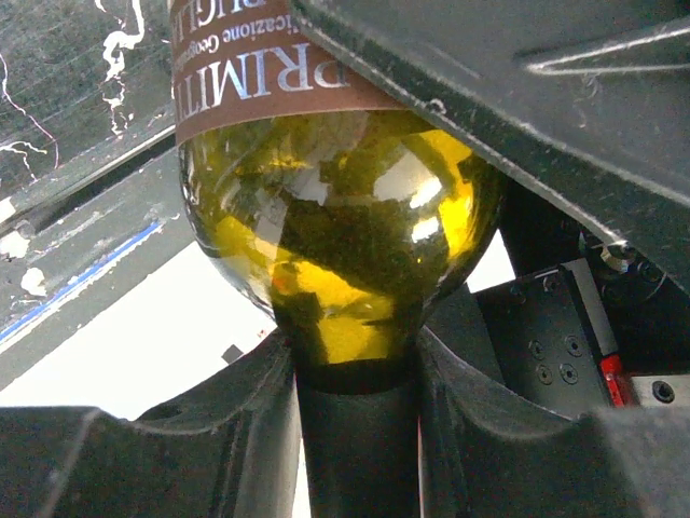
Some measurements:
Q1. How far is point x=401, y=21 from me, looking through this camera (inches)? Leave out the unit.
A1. 2.5

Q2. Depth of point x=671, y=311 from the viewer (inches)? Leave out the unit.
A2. 4.6

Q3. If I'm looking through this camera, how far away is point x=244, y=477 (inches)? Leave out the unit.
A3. 2.8

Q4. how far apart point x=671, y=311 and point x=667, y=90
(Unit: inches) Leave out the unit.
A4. 2.6

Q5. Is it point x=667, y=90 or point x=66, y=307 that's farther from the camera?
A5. point x=66, y=307

